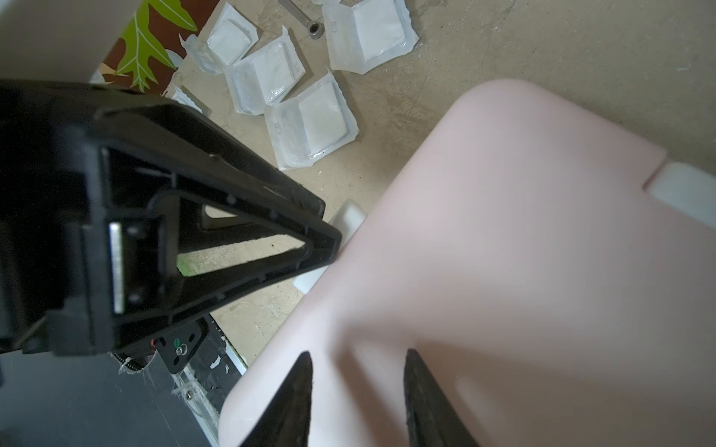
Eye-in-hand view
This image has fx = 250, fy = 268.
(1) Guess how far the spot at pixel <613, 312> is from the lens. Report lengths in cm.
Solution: Approx. 8.0 cm.
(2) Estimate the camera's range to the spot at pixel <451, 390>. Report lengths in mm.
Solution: Approx. 90 mm.
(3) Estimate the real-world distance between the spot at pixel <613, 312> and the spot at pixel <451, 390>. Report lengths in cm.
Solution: Approx. 5.7 cm.
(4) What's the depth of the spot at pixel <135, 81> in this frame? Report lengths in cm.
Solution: Approx. 45.0 cm.
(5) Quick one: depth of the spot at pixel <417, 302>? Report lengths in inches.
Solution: Approx. 3.9 in.
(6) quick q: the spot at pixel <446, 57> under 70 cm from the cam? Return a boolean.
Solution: True
